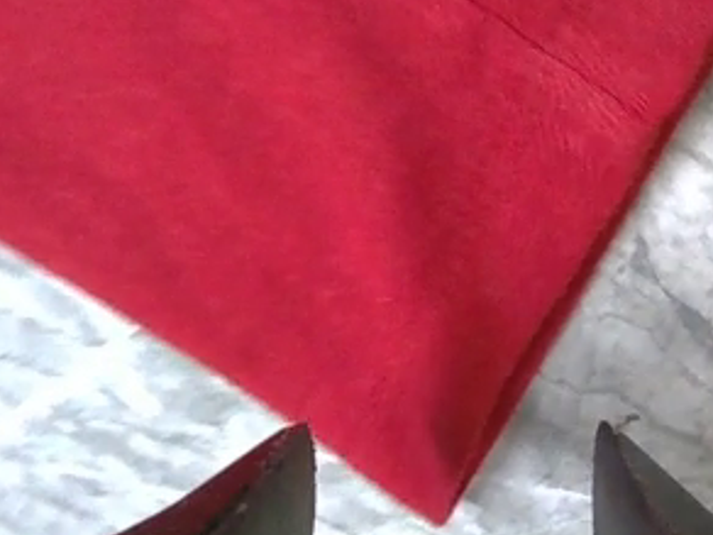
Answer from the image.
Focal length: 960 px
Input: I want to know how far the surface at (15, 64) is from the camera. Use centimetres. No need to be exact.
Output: 19 cm
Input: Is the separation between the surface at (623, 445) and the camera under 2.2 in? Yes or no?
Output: no
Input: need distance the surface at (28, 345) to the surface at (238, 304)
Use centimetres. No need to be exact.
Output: 6 cm
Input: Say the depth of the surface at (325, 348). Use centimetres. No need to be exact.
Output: 18 cm
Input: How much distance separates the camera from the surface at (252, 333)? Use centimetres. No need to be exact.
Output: 19 cm
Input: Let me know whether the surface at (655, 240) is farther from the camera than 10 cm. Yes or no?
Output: yes
